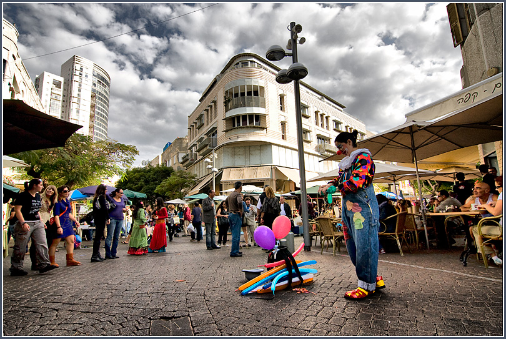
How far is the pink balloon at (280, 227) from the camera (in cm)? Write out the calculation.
Endpoints: (281, 215), (281, 239)
Real span ~ 34.3 cm
Span in the image = 239 - 215 = 24 px
Focal length ~ 280 px
Depth = focal length * real span / span in the image = 280 * 34.3 / 24 = 400.2 cm
